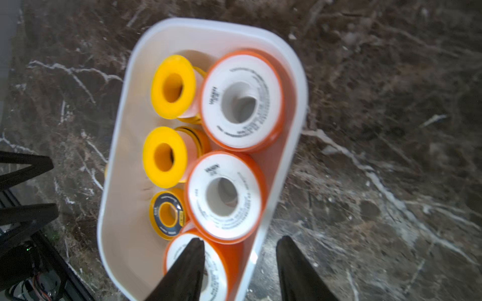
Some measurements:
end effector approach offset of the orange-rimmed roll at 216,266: 25 mm
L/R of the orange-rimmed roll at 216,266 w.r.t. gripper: left
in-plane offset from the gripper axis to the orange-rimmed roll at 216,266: left by 21 mm; down by 61 mm
